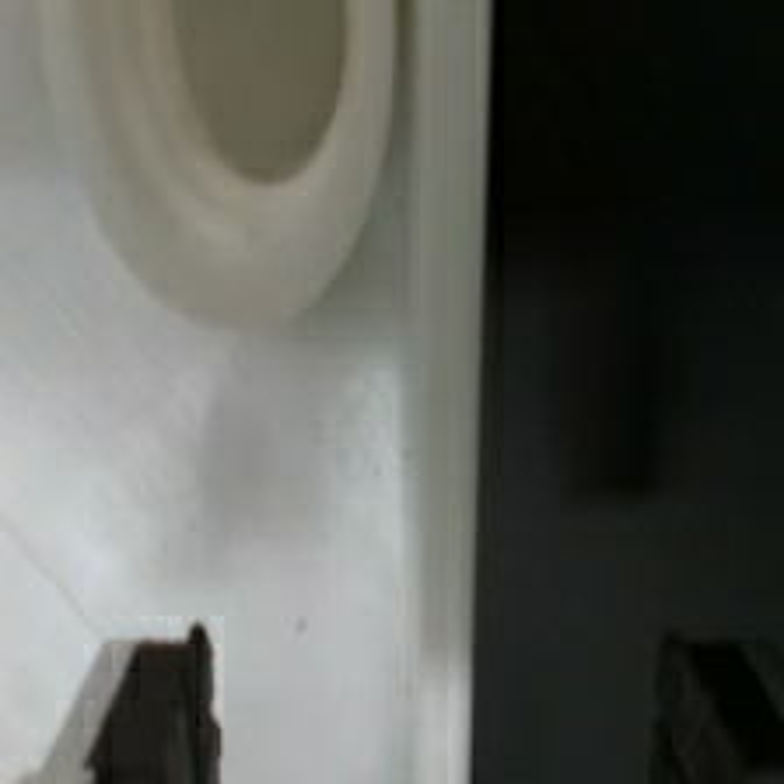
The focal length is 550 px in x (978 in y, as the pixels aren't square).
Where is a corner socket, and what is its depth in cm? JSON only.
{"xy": [246, 141], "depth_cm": 8.1}
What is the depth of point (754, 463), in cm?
9.7
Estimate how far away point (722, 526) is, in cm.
10.0
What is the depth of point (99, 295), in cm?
8.5
